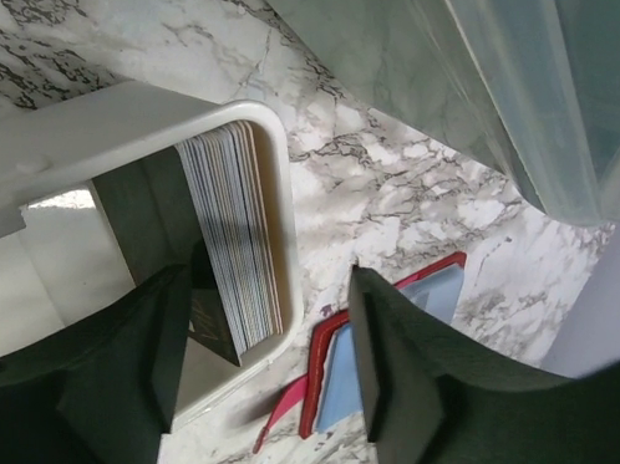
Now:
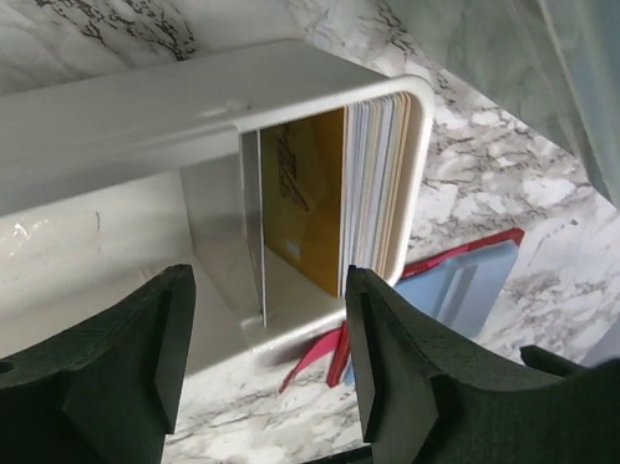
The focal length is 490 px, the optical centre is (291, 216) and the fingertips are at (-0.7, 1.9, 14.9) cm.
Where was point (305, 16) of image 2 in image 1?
[237, 71]
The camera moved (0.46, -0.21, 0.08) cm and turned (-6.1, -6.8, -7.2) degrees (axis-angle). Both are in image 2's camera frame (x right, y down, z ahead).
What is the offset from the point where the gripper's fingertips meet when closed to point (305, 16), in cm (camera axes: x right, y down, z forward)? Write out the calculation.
Match in image 1: (237, 71)
Lens distortion: small
With the camera's turn undone = (237, 71) rotated by (6.1, 6.8, 7.2) degrees = (317, 11)
Shift in x = 317 - 305 = 12 px
Pixels from centre = 317 - 291 = 26 px
Depth = (focal length * move right - pixels from centre * move ahead) / shift = (490 * 0.46 - 26 * 0.08) / 12 = (225.4 - 2.08) / 12 = 223.32 / 12 = 18.6 cm
Right of the camera = (x - centre x) * depth / focal length = (305 - 291) * 18.6 / 490 = 0.5 cm
Down from the camera = (y - centre y) * depth / focal length = (16 - 216) * 18.6 / 490 = -7.6 cm
From the fingertips = (right, down, depth) - fingertips = (0.5, -7.6, 18.6) - (-0.7, 1.9, 14.9) = (1.2, -9.5, 3.7) cm
Between the fingers? no
